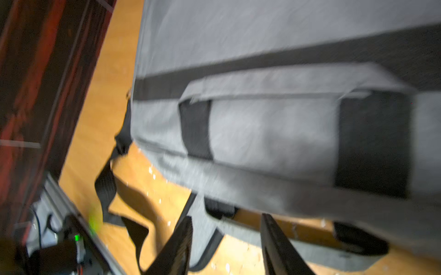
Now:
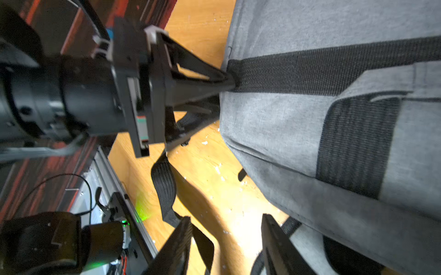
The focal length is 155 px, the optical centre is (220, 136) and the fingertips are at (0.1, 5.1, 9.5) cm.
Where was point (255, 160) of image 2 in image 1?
[154, 151]
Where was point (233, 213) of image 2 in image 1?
[162, 201]
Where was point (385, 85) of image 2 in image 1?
[193, 90]
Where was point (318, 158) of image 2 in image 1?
[183, 141]
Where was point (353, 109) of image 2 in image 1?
[189, 107]
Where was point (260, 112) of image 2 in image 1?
[157, 115]
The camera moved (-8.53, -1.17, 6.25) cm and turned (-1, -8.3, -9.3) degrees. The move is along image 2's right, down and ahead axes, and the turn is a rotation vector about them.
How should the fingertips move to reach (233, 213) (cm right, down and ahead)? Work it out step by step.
Match in image 1: (162, 201)
Lens distortion: small
Without the rotation = (162, 201) rotated by (1, 8.3, 9.3) degrees = (178, 187)
Shift in x = 178 − 233 = -55 px
Pixels from centre = 178 − 220 = -42 px
Depth = (focal length × move right − pixels from centre × move ahead) / shift = (155 × (-8.53) − (-42) × 6.25) / (-55) = (-1322.15 − (-262.5)) / (-55) = -1059.65 / (-55) = 19.3 cm
Right of the camera ≈ 1.6 cm
Down from the camera ≈ 9.0 cm
From the fingertips = (right, down, depth) − fingertips = (1.6, 9.0, 19.3) − (0.1, 5.1, 9.5) = (1.5, 3.9, 9.8) cm
Between the fingers? no
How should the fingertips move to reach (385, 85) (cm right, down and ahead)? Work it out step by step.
Match in image 1: (193, 90)
Lens distortion: small
Without the rotation = (193, 90) rotated by (1, 8.3, 9.3) degrees = (223, 86)
Shift in x = 223 − 385 = -162 px
Pixels from centre = 223 − 220 = 3 px
Depth = (focal length × move right − pixels from centre × move ahead) / shift = (155 × (-8.53) − 3 × 6.25) / (-162) = (-1322.15 − 18.75) / (-162) = -1340.9 / (-162) = 8.3 cm
Right of the camera ≈ 8.9 cm
Down from the camera ≈ -2.6 cm
From the fingertips = (right, down, depth) − fingertips = (8.9, -2.6, 8.3) − (0.1, 5.1, 9.5) = (8.8, -7.7, -1.2) cm
Between the fingers? no
